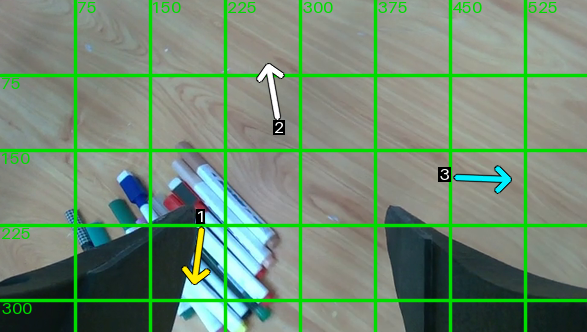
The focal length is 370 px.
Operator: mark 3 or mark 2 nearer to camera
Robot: Between mark 3 and mark 2, the lens is nearest to mark 3.
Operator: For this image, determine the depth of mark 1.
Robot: The camera sees mark 1 at a depth of 30.1 cm.
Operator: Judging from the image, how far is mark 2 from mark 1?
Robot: The Euclidean distance from mark 2 to mark 1 measures 19.6 cm.
